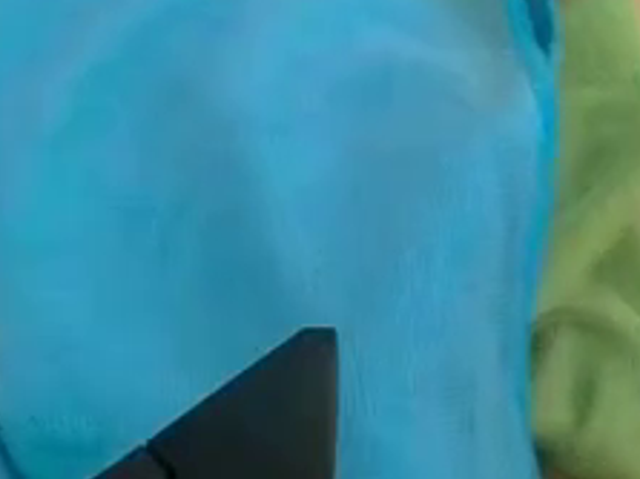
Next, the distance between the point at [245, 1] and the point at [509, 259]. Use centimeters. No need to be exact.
10 cm

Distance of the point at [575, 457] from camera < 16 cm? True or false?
False

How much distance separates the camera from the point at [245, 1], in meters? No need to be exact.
0.25 m

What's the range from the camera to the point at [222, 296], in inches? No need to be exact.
9 in

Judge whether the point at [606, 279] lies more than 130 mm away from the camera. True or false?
True

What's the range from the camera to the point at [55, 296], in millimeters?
220 mm

